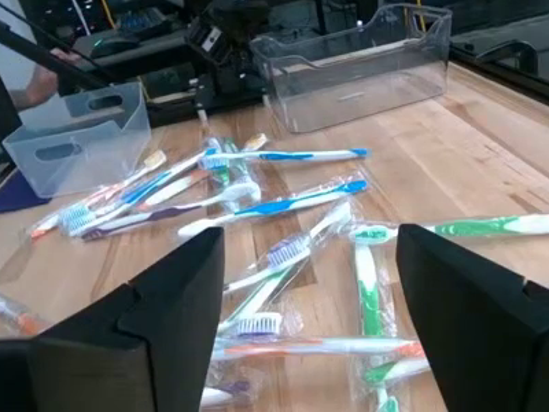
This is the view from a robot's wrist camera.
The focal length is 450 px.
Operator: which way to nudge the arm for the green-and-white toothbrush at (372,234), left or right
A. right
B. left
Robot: A. right
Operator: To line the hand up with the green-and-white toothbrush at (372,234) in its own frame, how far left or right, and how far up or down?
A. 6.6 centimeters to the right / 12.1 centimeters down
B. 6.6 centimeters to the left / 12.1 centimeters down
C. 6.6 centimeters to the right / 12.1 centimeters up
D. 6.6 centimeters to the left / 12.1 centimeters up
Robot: A. 6.6 centimeters to the right / 12.1 centimeters down
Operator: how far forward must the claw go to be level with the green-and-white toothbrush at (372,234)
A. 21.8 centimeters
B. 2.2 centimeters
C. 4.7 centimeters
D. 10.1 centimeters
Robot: A. 21.8 centimeters
